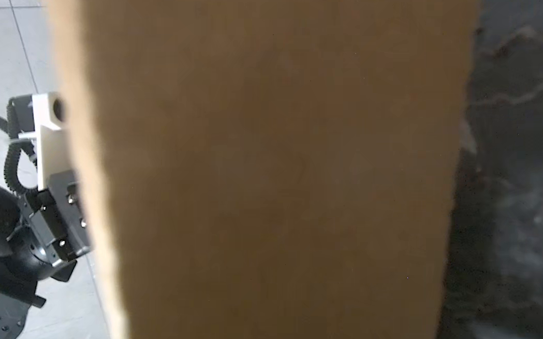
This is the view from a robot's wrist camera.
Operator: The point at [470, 279] closer than the point at [39, 98]?
Robot: yes
Operator: Which is closer to the camera if you compare the point at [493, 262] and the point at [7, 331]?
Robot: the point at [493, 262]
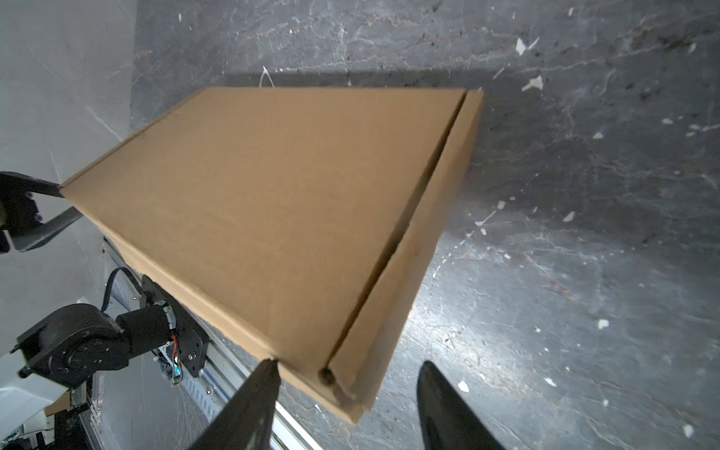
Operator: The point at [93, 44] closer than the point at [312, 159]?
Robot: no
Operator: Which is closer to the camera if you compare the point at [198, 205] and the point at [231, 242]?
Robot: the point at [231, 242]
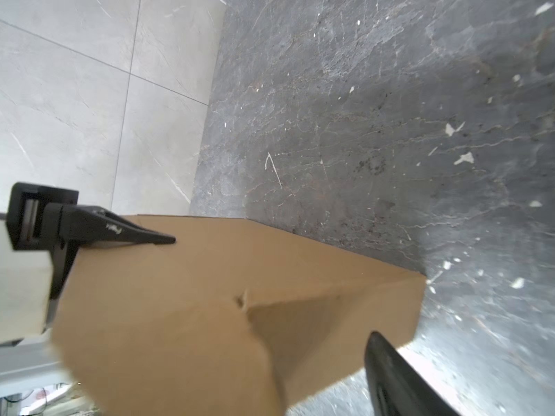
Operator: The point at [462, 288] closer than the point at [287, 155]?
Robot: yes
Operator: Which is closer to the camera if you compare the point at [169, 74] and the point at [27, 360]?
Robot: the point at [27, 360]
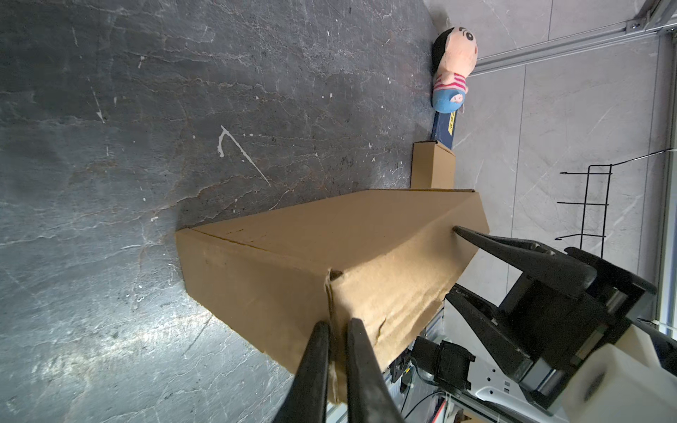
Operator: The point at [372, 292] closer than the point at [89, 373]?
Robot: yes
Operator: Which is closer to the camera if you compare the point at [602, 247] and the point at [494, 57]?
Robot: the point at [602, 247]
